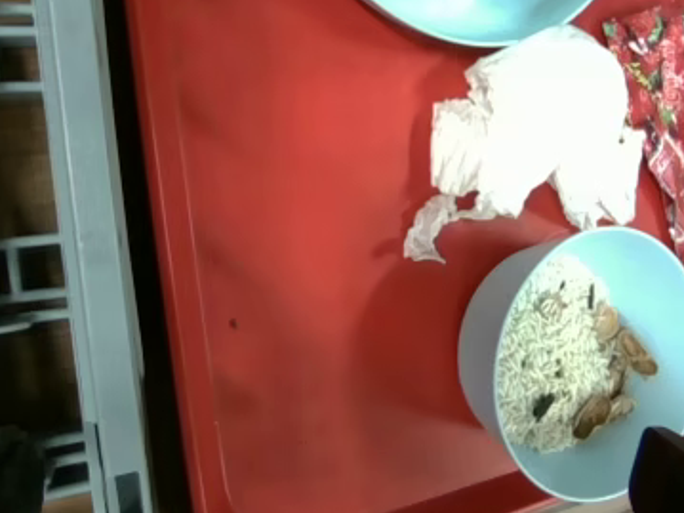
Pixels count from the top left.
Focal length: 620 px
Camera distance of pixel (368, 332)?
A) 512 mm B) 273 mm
B) 273 mm
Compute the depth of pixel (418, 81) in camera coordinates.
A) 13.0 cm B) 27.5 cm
B) 27.5 cm
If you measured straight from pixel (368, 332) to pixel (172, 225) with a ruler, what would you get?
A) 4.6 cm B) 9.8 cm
B) 9.8 cm
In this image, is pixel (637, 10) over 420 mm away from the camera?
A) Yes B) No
B) No
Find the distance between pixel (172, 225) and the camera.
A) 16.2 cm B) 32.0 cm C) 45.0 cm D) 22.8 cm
D) 22.8 cm
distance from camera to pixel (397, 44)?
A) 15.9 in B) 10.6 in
B) 10.6 in
